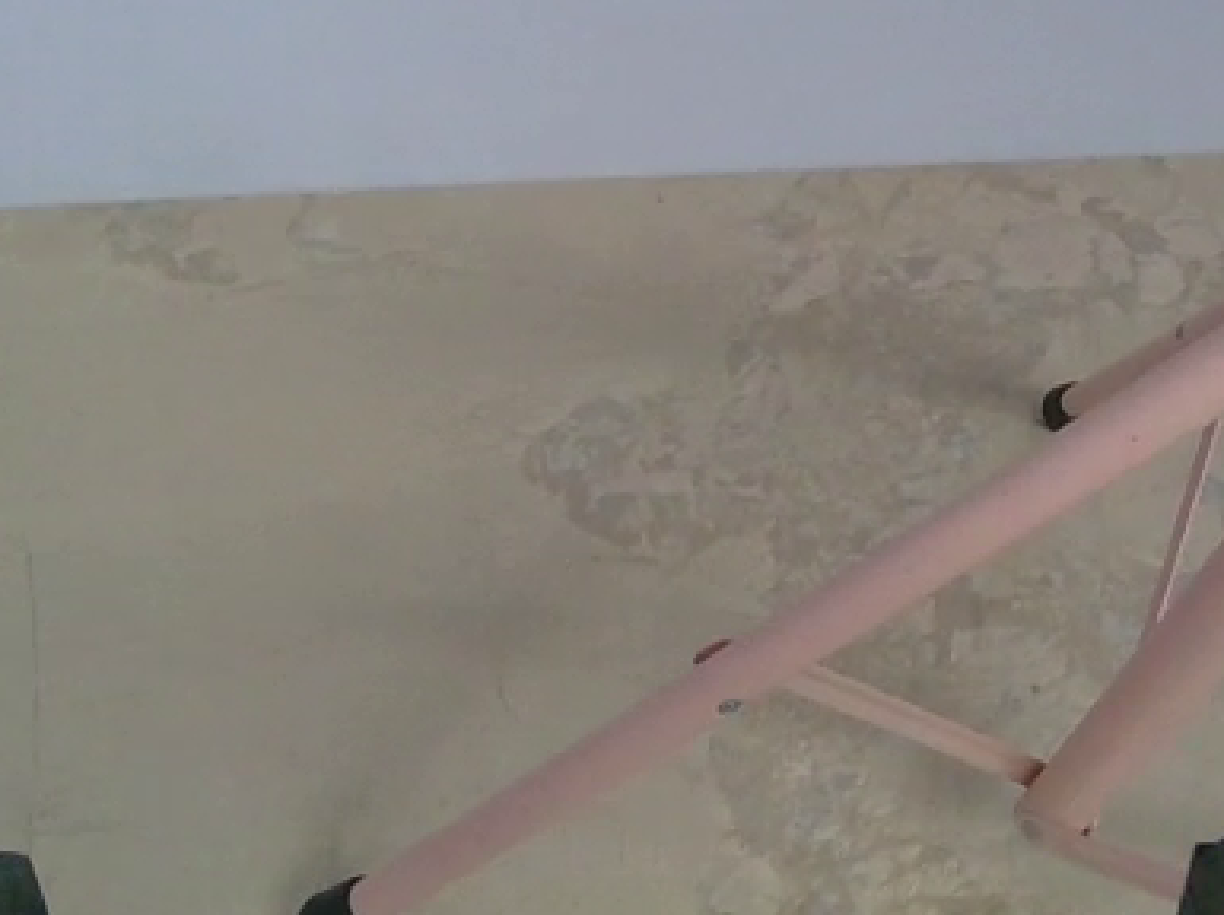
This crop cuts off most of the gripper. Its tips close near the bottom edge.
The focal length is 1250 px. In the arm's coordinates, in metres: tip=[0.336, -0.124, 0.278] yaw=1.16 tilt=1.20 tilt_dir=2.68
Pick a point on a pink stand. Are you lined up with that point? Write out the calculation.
Pink stand: at (1174, 389)
Where the gripper would land if lowered straight down: below the picture
Offset right in the picture ~ 0.103 m
Offset up in the picture ~ 0.116 m
Picture right, in the arm's axes = (cos(yaw), sin(yaw)) = (cos(1.16), sin(1.16)) = (0.399, 0.917)
Picture up, in the arm's axes = (-sin(yaw), cos(yaw)) = (-0.917, 0.399)
Move = offset right * picture right + offset up * picture up = 0.103 * (0.399, 0.917) + 0.116 * (-0.917, 0.399) = (-0.065, 0.141) m
Target = tip + move = (0.336, -0.124) + (-0.065, 0.141) = (0.271, 0.017) m
Length of the move = sqrt((-0.065)**2 + 0.141**2) = 0.155 m
Lined up (within 0.02 m)? 0.155 >= 0.02, so no
